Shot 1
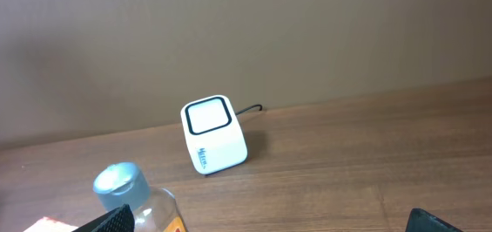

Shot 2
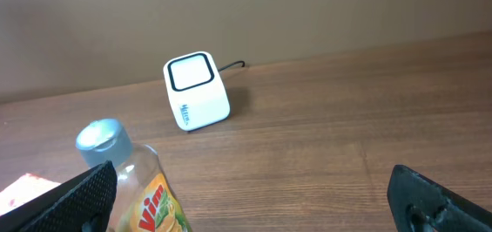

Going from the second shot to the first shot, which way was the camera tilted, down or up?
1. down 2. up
2.
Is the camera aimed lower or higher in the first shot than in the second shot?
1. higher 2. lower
1.
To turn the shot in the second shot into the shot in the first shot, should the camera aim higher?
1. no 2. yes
2.
